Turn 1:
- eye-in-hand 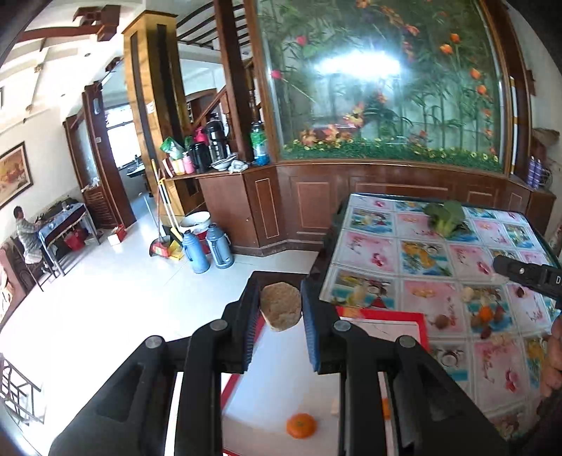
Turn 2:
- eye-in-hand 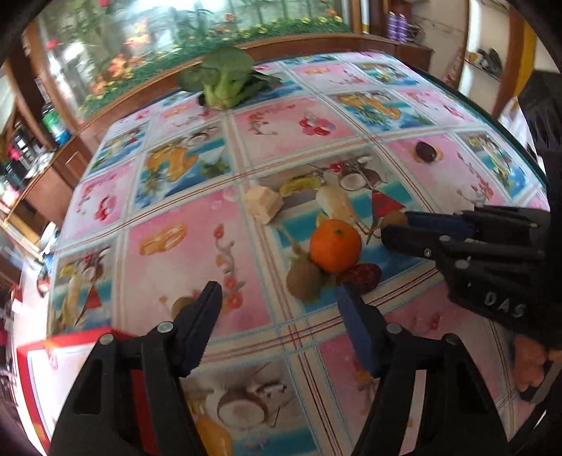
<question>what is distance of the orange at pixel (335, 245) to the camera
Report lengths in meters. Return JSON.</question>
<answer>{"answer_m": 0.12}</answer>
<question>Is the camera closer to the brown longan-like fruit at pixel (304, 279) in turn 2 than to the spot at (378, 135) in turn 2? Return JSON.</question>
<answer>{"answer": true}</answer>
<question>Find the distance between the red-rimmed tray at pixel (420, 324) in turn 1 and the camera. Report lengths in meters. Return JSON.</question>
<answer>{"answer_m": 0.26}</answer>
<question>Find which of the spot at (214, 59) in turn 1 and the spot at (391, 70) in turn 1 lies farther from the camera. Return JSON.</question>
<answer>{"answer": "spot at (214, 59) in turn 1"}</answer>
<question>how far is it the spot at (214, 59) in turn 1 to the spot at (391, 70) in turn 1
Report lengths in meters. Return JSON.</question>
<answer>{"answer_m": 4.00}</answer>
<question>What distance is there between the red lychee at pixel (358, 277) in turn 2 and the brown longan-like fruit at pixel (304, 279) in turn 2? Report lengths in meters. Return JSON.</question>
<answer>{"answer_m": 0.03}</answer>
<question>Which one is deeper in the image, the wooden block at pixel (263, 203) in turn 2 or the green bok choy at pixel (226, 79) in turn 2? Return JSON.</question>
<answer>{"answer": "green bok choy"}</answer>
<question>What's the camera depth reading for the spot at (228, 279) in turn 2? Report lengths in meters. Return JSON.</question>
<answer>{"answer_m": 0.15}</answer>
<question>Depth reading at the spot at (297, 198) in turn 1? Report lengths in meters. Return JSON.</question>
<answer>{"answer_m": 1.54}</answer>
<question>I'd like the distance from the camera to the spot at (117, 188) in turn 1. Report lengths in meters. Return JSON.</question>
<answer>{"answer_m": 2.59}</answer>
